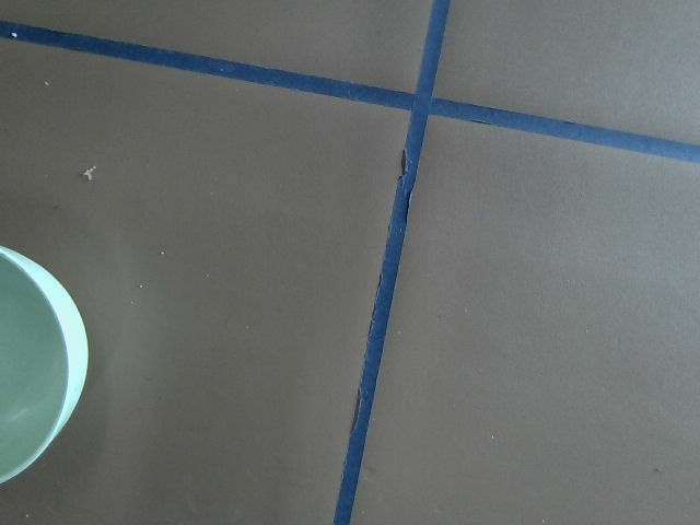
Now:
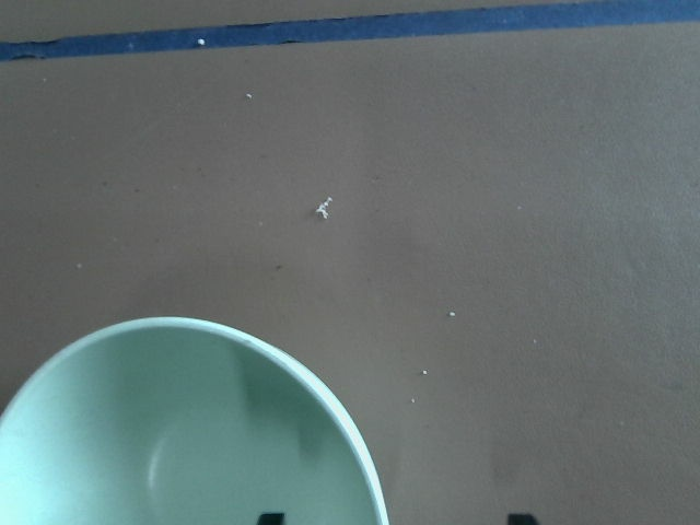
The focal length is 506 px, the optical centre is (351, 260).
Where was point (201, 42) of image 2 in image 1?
[14, 34]
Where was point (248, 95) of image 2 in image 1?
[46, 83]
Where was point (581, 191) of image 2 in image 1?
[248, 189]
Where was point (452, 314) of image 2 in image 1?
[162, 253]
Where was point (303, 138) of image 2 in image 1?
[81, 121]
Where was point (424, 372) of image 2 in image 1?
[141, 286]
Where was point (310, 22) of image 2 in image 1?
[94, 39]
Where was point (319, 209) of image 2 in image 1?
[86, 173]
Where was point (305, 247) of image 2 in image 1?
[74, 196]
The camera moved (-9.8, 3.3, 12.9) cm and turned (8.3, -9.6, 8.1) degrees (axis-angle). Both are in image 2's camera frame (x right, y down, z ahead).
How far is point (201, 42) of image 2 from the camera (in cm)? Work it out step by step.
Same point in image 1: (14, 34)
Lens distortion: small
With the camera's turn undone = (14, 34) rotated by (-8.3, 9.6, -8.1) degrees = (117, 170)
Parallax in y = 170 − 42 = 128 px
Pixels from centre = 170 − 260 = -90 px
Depth = (focal length × move down − pixels from centre × move ahead) / parallax = (506 × 3.3 − (-90) × 12.9) / 128 = (1669.8 − (-1161)) / 128 = 2830.8 / 128 = 22.1 cm
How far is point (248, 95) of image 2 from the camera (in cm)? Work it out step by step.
Same point in image 1: (46, 83)
Lens distortion: small
With the camera's turn undone = (46, 83) rotated by (-8.3, 9.6, -8.1) degrees = (145, 206)
Parallax in y = 206 − 95 = 111 px
Pixels from centre = 206 − 260 = -54 px
Depth = (focal length × move down − pixels from centre × move ahead) / parallax = (506 × 3.3 − (-54) × 12.9) / 111 = (1669.8 − (-696.6)) / 111 = 2366.4 / 111 = 21.3 cm
